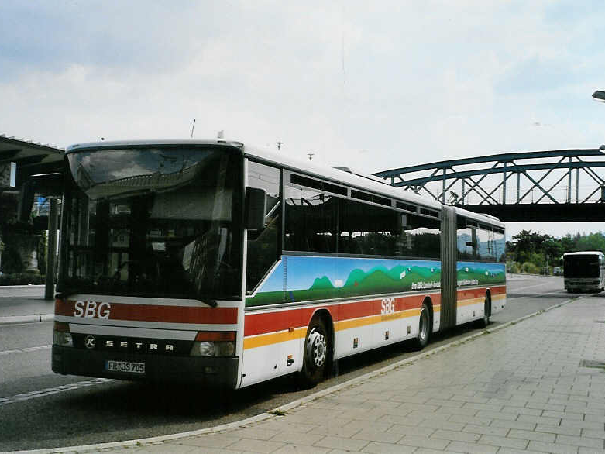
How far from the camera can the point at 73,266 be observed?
797cm

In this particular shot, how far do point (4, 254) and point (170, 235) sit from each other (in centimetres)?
4044

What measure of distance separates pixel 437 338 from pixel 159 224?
11.5 meters

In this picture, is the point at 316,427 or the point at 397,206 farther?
the point at 397,206

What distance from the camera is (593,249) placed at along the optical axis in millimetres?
66313

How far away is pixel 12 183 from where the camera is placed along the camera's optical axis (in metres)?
21.9

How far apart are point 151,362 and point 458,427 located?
320 centimetres

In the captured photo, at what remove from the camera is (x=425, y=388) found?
9.39 m

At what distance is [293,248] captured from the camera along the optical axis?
906 centimetres

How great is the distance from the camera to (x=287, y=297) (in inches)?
348

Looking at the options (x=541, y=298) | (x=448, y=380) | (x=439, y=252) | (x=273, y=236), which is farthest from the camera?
(x=541, y=298)

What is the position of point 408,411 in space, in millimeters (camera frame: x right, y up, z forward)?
(1154, -2010, 7872)

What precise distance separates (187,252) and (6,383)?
3.65 meters

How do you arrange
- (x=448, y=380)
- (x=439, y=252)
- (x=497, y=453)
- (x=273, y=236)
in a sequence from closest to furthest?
(x=497, y=453) → (x=273, y=236) → (x=448, y=380) → (x=439, y=252)

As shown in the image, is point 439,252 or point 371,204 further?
point 439,252

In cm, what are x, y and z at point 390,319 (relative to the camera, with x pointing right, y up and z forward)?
(154, -163, 1274)

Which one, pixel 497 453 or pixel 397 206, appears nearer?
pixel 497 453

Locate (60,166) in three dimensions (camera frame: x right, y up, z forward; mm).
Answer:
(-2819, 707, 8387)

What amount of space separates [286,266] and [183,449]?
313cm

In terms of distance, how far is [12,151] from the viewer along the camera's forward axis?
20.0 m

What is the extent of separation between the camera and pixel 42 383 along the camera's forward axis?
31.2 feet

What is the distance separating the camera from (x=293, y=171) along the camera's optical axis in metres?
9.22

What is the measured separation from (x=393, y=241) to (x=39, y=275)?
37.1 metres
